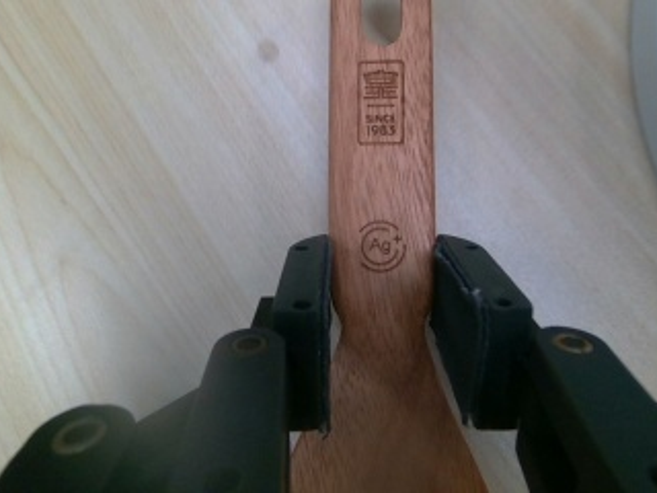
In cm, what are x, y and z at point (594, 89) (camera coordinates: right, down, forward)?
(7.2, -4.3, 11.8)

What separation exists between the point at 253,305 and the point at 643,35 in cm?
12.4

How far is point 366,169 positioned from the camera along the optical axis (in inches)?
3.49

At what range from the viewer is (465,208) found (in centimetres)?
11.8

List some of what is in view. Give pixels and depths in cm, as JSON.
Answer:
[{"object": "handle", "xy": [380, 206], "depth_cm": 8.9}]

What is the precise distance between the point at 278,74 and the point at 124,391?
0.318 feet

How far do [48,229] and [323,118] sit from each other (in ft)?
0.28

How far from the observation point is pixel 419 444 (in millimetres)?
88

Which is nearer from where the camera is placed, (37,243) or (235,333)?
(235,333)

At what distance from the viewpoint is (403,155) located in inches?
3.48

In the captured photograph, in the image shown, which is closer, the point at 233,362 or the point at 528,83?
the point at 233,362

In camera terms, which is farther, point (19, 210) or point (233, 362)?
point (19, 210)

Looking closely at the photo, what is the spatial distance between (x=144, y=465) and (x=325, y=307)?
36mm

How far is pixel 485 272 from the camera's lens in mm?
80

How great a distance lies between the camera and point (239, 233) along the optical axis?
123 millimetres

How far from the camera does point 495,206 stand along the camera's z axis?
0.12 meters

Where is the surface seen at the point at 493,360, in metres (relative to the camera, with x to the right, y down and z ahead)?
(0.027, 0.019, 0.072)

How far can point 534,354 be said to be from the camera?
0.07 m
